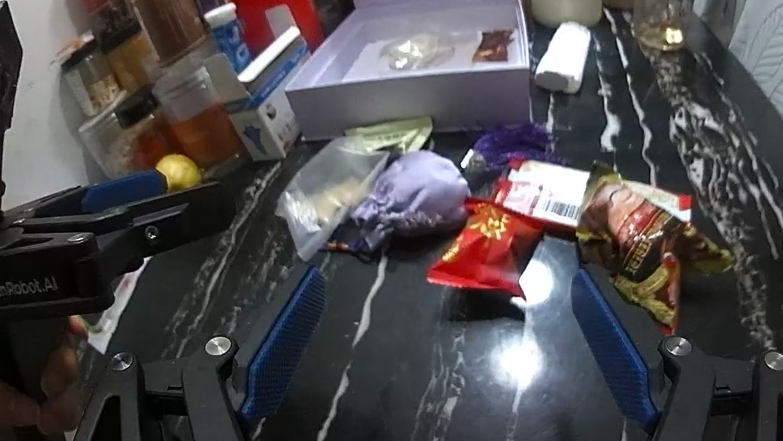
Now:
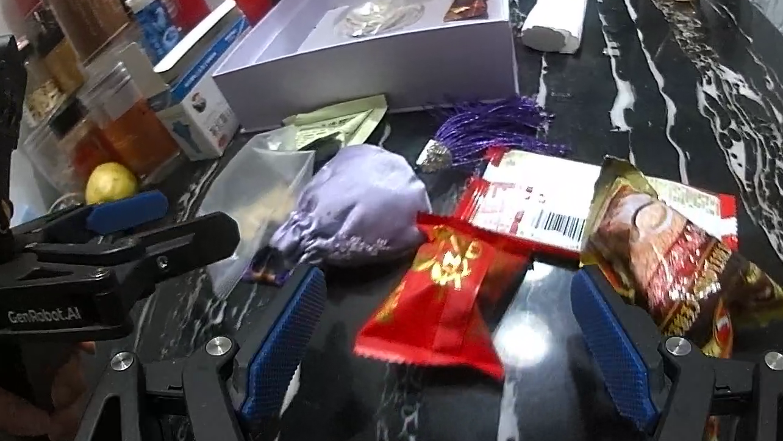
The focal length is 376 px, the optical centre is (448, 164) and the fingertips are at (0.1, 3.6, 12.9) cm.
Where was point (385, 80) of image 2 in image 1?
[430, 107]
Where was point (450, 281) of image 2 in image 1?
[493, 234]
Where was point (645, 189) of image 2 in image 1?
[620, 183]
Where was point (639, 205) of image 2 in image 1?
[614, 190]
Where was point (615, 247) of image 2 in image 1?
[599, 219]
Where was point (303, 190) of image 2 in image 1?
[379, 179]
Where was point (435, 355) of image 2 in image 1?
[481, 285]
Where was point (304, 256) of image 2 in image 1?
[379, 226]
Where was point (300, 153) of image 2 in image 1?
[376, 153]
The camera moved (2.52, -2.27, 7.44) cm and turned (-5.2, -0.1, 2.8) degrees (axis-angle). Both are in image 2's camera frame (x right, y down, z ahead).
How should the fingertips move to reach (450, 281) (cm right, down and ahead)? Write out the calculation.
In image 1: (493, 234)
Lens distortion: small
Without the rotation = (493, 234) rotated by (5.2, 0.1, -2.8) degrees = (496, 197)
Parallax in y = 197 - 281 = -84 px
Pixels from centre = 197 - 164 = 33 px
Depth = (focal length * move down - pixels from centre * move ahead) / parallax = (376 * (-2.27) - 33 * 7.44) / (-84) = (-853.52 - 245.52) / (-84) = -1099.04 / (-84) = 13.1 cm
Right of the camera = (x - centre x) * depth / focal length = (450 - 448) * 13.1 / 376 = 0.1 cm
Down from the camera = (y - centre y) * depth / focal length = (281 - 164) * 13.1 / 376 = 4.1 cm
From the fingertips = (right, down, depth) - fingertips = (0.1, 4.1, 13.1) - (0.1, 3.6, 12.9) = (0.0, 0.5, 0.2) cm
Would closing now pinch that exact spot? yes
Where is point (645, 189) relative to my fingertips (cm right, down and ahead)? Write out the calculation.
In image 1: (620, 183)
Lens distortion: significant, but it mostly cancels in the depth
Without the rotation = (620, 183) rotated by (5.2, 0.1, -2.8) degrees = (621, 140)
Parallax in y = 140 - 189 = -49 px
Pixels from centre = 140 - 164 = -24 px
Depth = (focal length * move down - pixels from centre * move ahead) / parallax = (376 * (-2.27) - (-24) * 7.44) / (-49) = (-853.52 - (-178.56)) / (-49) = -674.96 / (-49) = 13.8 cm
Right of the camera ≈ 8.0 cm
Down from the camera ≈ 1.0 cm
From the fingertips = (right, down, depth) - fingertips = (8.0, 1.0, 13.8) - (0.1, 3.6, 12.9) = (7.9, -2.6, 0.9) cm
Would closing now pinch that exact spot? no
